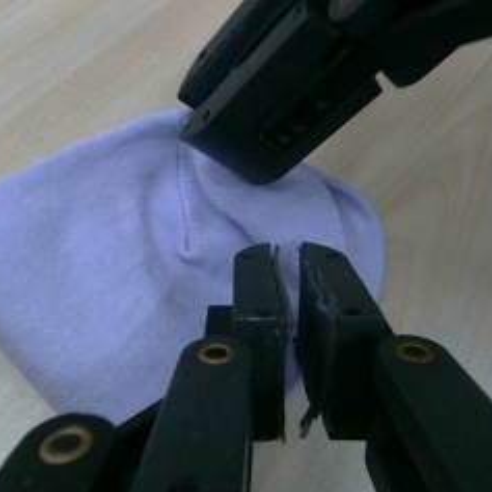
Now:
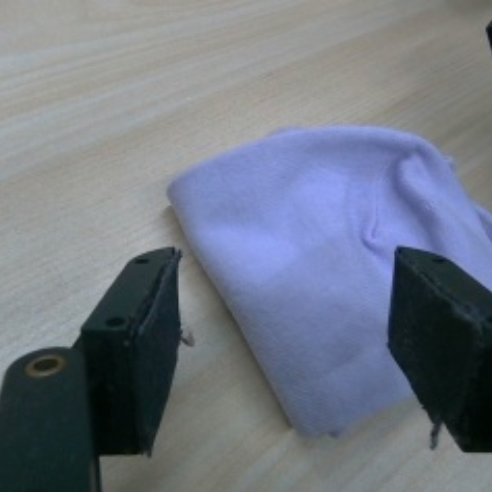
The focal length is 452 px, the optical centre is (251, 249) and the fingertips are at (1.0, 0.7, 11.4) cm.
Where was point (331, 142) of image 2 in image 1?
[94, 154]
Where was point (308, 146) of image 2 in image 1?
[67, 168]
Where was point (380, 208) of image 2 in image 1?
[188, 212]
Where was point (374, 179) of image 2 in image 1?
[172, 179]
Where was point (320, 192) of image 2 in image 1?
[107, 216]
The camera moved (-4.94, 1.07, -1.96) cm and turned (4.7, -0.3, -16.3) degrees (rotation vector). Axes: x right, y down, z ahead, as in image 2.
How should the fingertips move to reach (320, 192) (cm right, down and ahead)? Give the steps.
Match in image 1: (107, 216)
Lens distortion: small
Without the rotation = (107, 216) rotated by (-4.7, 0.3, 16.3) degrees = (120, 214)
Parallax in x = 120 - 320 = -200 px
Pixels from centre = 120 - 251 = -131 px
Depth = (focal length * move right - pixels from centre * move ahead) / parallax = (452 * (-4.94) - (-131) * (-1.96)) / (-200) = (-2232.88 - 256.76) / (-200) = -2489.64 / (-200) = 12.4 cm
Right of the camera = (x - centre x) * depth / focal length = (320 - 251) * 12.4 / 452 = 1.9 cm
Down from the camera = (y - centre y) * depth / focal length = (192 - 249) * 12.4 / 452 = -1.6 cm
From the fingertips = (right, down, depth) - fingertips = (1.9, -1.6, 12.4) - (1.0, 0.7, 11.4) = (0.9, -2.3, 1.0) cm
Between the fingers? no
